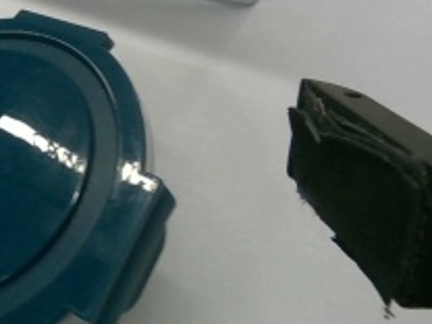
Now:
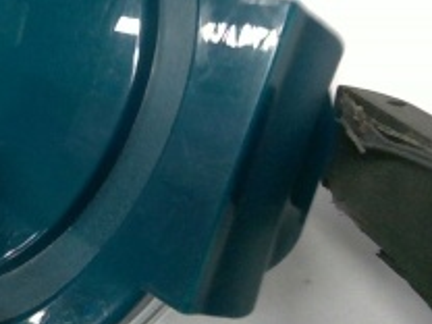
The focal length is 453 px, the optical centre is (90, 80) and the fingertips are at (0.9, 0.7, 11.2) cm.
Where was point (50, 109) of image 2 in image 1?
[16, 203]
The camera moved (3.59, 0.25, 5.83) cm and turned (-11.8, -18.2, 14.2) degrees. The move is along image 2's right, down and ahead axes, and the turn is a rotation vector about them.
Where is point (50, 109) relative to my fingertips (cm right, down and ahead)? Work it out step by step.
In image 1: (16, 203)
Lens distortion: small
Corrected for the turn = (16, 203) rotated by (11.8, 18.2, -14.2) degrees = (181, 104)
Parallax in x = 181 - 50 = 131 px
Pixels from centre = 181 - 90 = 91 px
Depth = (focal length * move right - pixels from centre * move ahead) / parallax = (453 * 3.59 - 91 * 5.83) / 131 = (1626.27 - 530.53) / 131 = 1095.74 / 131 = 8.4 cm
Right of the camera = (x - centre x) * depth / focal length = (50 - 90) * 8.4 / 453 = -0.7 cm
Down from the camera = (y - centre y) * depth / focal length = (109 - 80) * 8.4 / 453 = 0.5 cm
From the fingertips = (right, down, depth) - fingertips = (-0.7, 0.5, 8.4) - (0.9, 0.7, 11.2) = (-1.6, -0.2, -2.8) cm
If I closed now, would that point be between the fingertips? maybe
